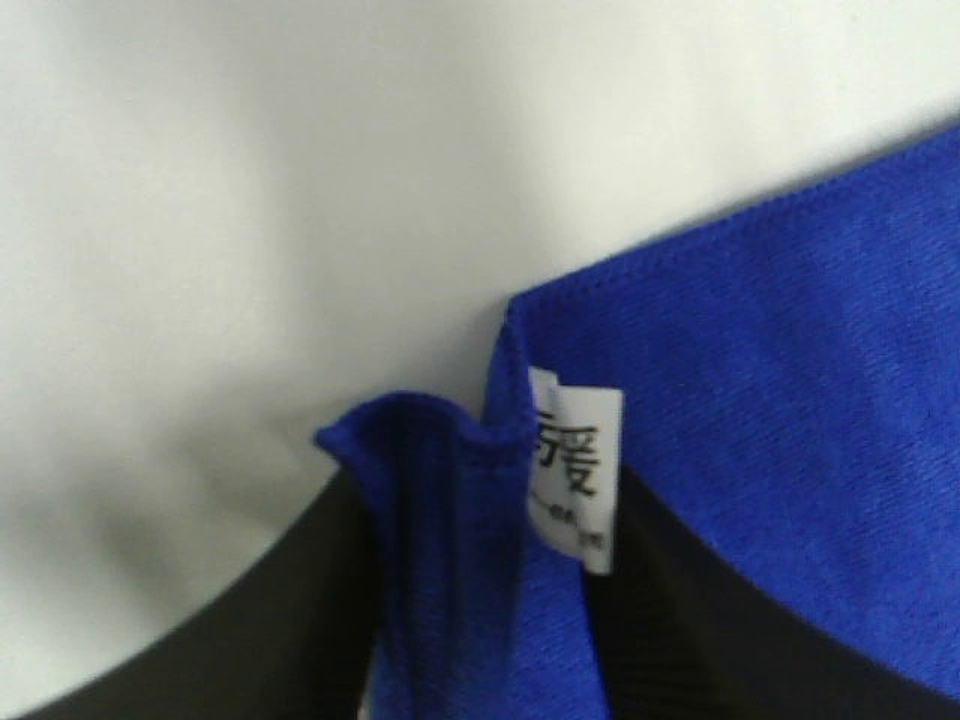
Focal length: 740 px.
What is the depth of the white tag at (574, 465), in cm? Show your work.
Actual span ≈ 2.4 cm
Edge pixels: (572, 556), (576, 387)
Span in pixels = sqrt((576 - 572)^2 + (556 - 387)^2) = 169 px
Depth = focal length * actual span / span in pixels = 740 * 2.4 / 169 = 10.5 cm
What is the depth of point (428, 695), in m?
0.112
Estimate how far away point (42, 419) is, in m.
0.108
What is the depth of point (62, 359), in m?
0.107
